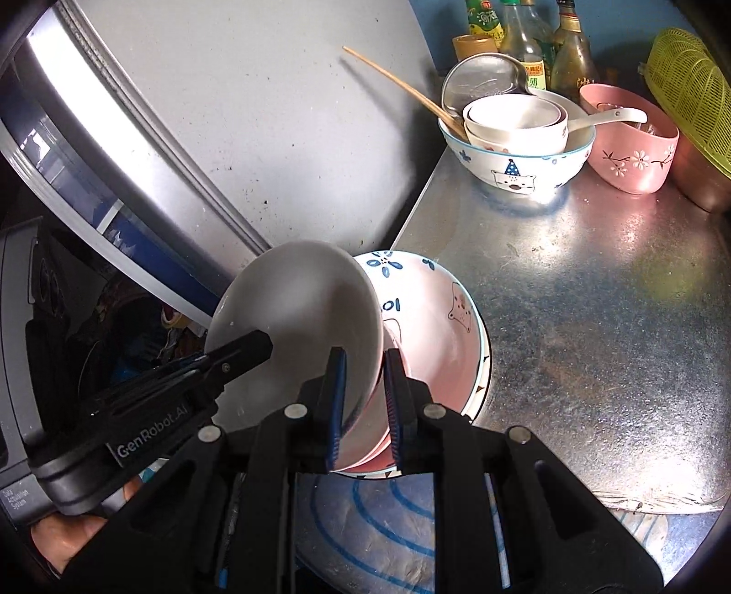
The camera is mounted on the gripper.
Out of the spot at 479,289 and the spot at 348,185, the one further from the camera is the spot at 348,185.
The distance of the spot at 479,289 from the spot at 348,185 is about eight inches.
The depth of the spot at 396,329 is nine inches.
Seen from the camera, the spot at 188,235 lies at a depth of eight inches.
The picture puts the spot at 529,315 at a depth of nine inches.
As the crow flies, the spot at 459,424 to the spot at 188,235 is nine inches.
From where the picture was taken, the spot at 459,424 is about three inches away.
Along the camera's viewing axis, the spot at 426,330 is nine inches out.
